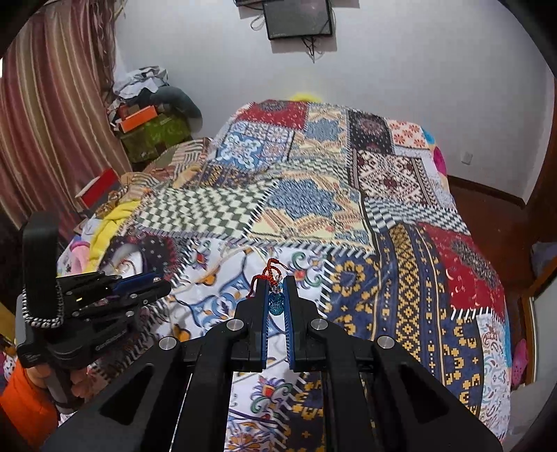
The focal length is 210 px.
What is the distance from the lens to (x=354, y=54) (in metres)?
0.898

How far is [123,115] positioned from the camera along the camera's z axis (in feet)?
3.891

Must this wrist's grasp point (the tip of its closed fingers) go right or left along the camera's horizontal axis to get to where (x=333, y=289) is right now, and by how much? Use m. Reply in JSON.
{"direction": "right", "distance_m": 0.069}

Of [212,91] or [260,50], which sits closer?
[260,50]

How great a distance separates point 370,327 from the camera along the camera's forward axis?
0.546 ft

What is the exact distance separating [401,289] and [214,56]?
171.4cm

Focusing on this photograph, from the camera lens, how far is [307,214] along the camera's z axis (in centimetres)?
32.2

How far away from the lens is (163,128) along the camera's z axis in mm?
1356

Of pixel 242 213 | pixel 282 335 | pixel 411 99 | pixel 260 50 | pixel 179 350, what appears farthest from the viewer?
pixel 260 50

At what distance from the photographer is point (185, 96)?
1.327 m

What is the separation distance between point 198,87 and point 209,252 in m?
1.649

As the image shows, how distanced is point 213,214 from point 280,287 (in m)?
0.232

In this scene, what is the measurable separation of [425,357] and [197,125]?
1.981m

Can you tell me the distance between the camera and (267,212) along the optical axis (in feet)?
1.062

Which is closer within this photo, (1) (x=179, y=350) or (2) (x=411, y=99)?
(1) (x=179, y=350)

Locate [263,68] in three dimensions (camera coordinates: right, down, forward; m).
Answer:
(-0.053, -1.091, 1.147)

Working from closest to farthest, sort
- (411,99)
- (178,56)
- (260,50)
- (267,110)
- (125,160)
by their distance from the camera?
(267,110) → (411,99) → (260,50) → (178,56) → (125,160)

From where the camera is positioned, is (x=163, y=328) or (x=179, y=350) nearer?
(x=179, y=350)

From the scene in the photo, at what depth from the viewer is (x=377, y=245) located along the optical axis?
264 millimetres

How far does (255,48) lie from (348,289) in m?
1.524

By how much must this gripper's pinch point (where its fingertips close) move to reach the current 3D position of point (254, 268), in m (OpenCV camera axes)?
(-0.022, 0.010, 0.127)

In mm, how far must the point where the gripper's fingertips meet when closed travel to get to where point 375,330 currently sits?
111

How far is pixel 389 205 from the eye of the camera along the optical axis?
1.250 ft

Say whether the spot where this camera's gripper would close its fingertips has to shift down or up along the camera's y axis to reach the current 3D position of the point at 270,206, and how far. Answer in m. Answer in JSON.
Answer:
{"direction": "up", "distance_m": 0.073}

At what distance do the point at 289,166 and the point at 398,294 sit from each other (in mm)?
406

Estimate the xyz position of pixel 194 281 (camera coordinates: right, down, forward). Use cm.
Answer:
(-10.4, 6.9, 27.2)

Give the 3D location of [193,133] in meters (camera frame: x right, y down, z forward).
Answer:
(-0.695, -0.871, 1.704)
